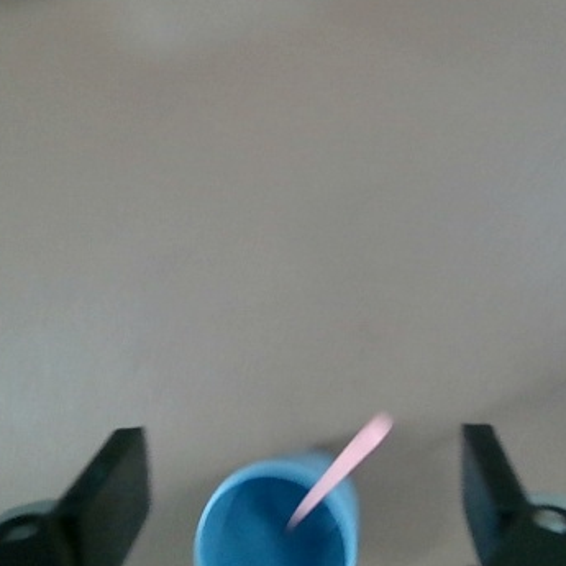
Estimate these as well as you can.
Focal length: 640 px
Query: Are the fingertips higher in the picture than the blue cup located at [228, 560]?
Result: yes
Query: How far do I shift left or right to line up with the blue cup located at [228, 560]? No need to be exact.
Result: 5cm to the left
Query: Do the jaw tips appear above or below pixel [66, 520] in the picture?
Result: above
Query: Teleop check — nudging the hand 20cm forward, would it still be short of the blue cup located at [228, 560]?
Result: no
